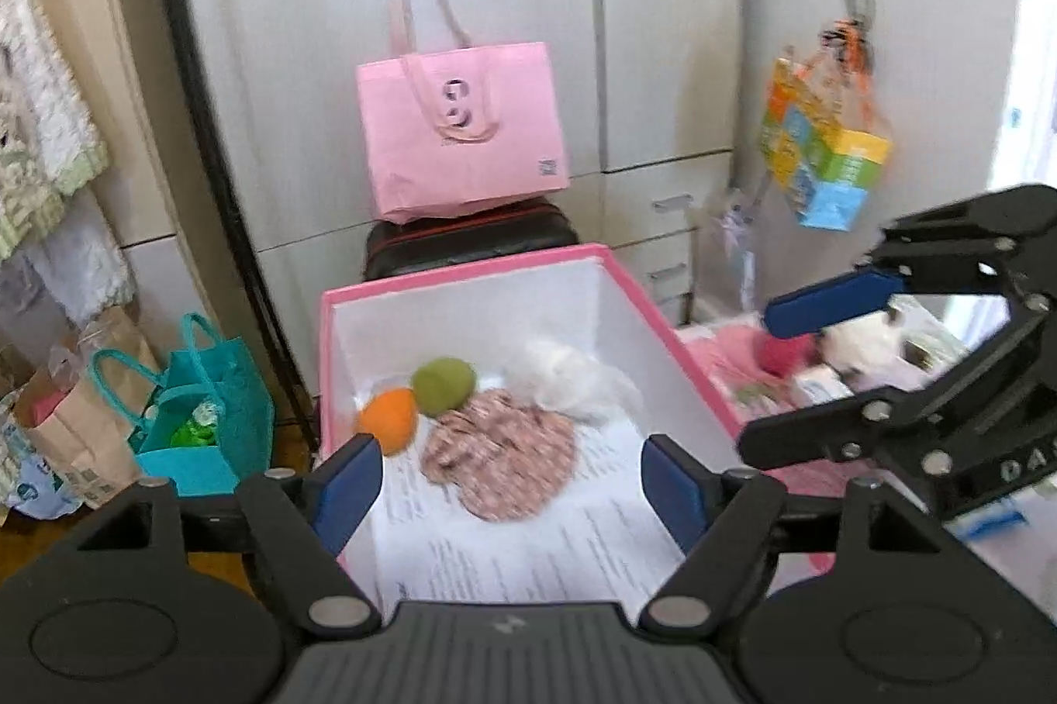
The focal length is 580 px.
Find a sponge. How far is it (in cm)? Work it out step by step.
Position in the image: (444, 381)
Edges: (415, 397), (474, 371)
Apparent size = √((474 - 415)² + (397 - 371)²) = 64 px
Physical size ≈ 4.7 cm
Depth = focal length × physical size / apparent size = 580 × 4.7 / 64 = 42.6 cm
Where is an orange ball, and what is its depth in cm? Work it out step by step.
Position in the image: (388, 417)
Edges: (373, 399), (413, 439)
Apparent size = √((413 - 373)² + (439 - 399)²) = 57 px
Physical size ≈ 3.9 cm
Depth = focal length × physical size / apparent size = 580 × 3.9 / 57 = 39.7 cm
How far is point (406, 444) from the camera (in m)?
0.398
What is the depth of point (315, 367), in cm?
117.9
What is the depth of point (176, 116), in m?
0.998
